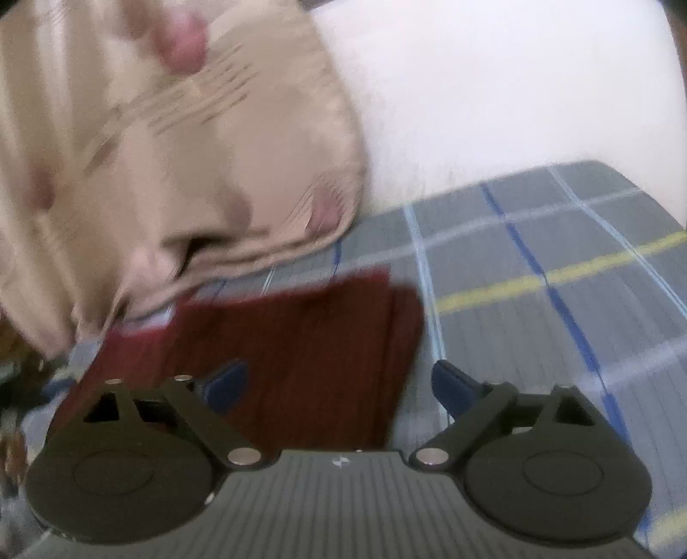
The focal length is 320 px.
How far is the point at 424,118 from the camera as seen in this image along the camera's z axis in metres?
0.37

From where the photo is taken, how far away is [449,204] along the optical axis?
1.245 ft

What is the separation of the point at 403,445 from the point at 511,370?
8.5cm

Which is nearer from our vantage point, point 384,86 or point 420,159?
point 384,86

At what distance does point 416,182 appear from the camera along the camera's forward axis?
16.76 inches

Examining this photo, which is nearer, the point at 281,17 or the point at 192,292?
the point at 281,17

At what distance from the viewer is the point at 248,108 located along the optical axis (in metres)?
0.39

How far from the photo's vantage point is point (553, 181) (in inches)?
12.76

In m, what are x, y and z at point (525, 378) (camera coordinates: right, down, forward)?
(0.118, 0.058, 0.172)

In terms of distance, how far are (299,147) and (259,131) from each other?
2.52 inches

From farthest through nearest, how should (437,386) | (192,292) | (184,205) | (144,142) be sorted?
(192,292), (184,205), (144,142), (437,386)

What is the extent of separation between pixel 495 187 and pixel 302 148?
0.870ft

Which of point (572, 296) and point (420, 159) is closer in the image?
point (572, 296)

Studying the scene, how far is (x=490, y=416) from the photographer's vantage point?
6.9cm

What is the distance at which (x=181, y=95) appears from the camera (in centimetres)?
34.5

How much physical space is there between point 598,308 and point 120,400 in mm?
274

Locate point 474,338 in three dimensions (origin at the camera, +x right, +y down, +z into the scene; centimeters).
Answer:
(9.8, 3.8, 21.8)

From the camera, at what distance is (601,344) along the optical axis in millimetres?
158

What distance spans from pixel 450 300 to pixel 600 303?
0.425 ft

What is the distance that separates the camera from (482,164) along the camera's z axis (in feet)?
1.28

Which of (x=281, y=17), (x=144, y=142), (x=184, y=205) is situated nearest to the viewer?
(x=281, y=17)

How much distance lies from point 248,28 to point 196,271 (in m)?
0.40

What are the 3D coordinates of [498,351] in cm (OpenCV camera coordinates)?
(10.9, 4.5, 19.9)
